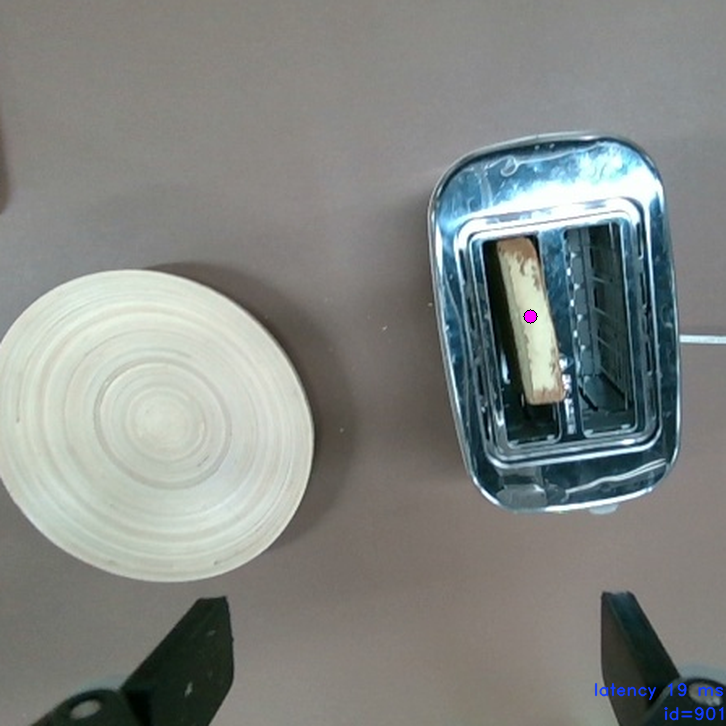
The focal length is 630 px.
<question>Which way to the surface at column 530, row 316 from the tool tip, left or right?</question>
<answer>It's right for the surface at column 530, row 316.</answer>
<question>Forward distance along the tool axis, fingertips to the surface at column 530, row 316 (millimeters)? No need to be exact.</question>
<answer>Roughly 211 millimetres ahead of the tips.</answer>
